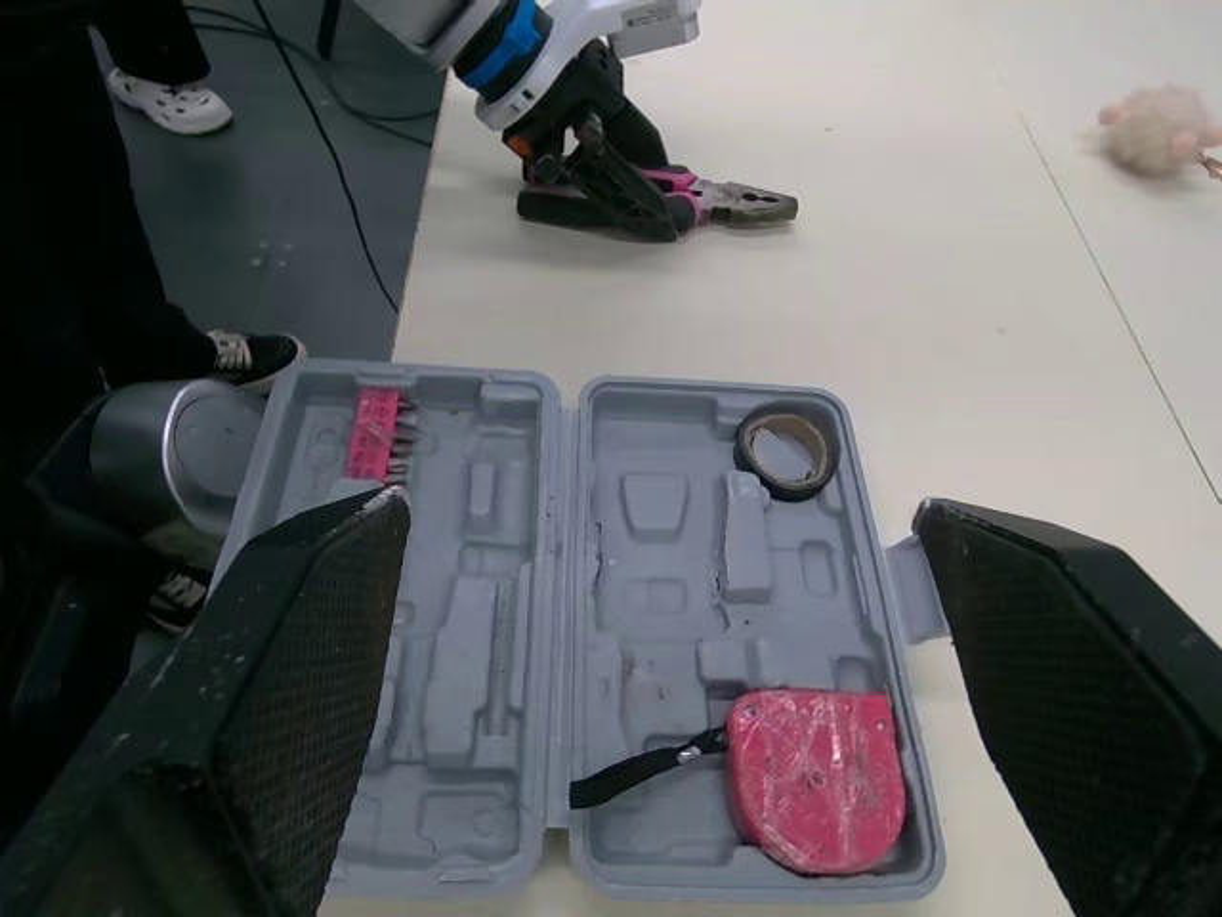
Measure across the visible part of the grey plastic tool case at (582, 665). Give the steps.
Physical size: about 18.1 cm
Edges: (580, 871), (586, 387)
Size in pixels = sqrt((586 - 580)^2 + (871 - 387)^2) = 484 px
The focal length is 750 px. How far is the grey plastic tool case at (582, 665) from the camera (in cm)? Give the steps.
Distance = focal length * physical size / size in pixels = 750 * 18.1 / 484 = 28.0 cm
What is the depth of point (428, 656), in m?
0.263
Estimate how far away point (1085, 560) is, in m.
0.071
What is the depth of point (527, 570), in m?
0.276
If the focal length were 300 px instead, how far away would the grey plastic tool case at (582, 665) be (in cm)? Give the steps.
Distance = focal length * physical size / size in pixels = 300 * 18.1 / 484 = 11.2 cm
